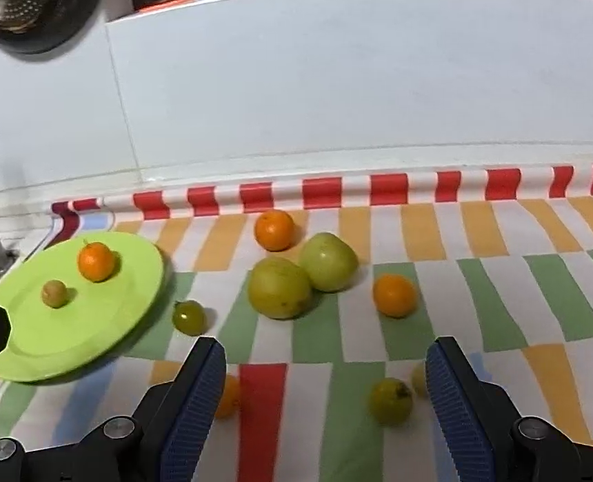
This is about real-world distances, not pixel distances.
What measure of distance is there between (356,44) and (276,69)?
0.088 m

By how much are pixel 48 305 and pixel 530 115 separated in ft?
1.833

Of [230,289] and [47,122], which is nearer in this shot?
[230,289]

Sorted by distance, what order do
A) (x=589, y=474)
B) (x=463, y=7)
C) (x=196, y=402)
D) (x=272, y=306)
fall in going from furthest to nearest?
(x=463, y=7)
(x=272, y=306)
(x=196, y=402)
(x=589, y=474)

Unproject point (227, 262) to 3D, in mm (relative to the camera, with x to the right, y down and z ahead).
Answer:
(-68, 21, 420)

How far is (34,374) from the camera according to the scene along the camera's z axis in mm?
285

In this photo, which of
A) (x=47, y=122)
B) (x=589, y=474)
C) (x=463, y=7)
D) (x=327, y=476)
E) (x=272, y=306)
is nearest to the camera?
(x=589, y=474)

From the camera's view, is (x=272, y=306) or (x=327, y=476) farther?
(x=272, y=306)

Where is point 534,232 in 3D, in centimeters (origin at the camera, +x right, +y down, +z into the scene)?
(24.8, -0.8, 39.5)

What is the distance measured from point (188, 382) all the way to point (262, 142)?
1.328 feet

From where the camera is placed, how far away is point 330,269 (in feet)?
1.119

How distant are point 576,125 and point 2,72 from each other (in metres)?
0.740

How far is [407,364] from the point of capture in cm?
28.5

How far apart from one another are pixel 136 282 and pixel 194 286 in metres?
0.059

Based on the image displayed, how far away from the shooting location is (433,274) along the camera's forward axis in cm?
36.3

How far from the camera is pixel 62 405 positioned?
0.279m

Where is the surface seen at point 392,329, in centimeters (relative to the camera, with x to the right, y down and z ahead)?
(7.3, 6.8, 31.7)

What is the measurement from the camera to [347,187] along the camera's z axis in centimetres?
46.3

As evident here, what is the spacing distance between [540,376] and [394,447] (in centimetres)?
11.7

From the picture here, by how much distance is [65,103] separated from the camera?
1.508ft

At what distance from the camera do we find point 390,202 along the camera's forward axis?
0.472 metres

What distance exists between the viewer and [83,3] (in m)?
0.371

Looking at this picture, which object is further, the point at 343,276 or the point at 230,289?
the point at 230,289
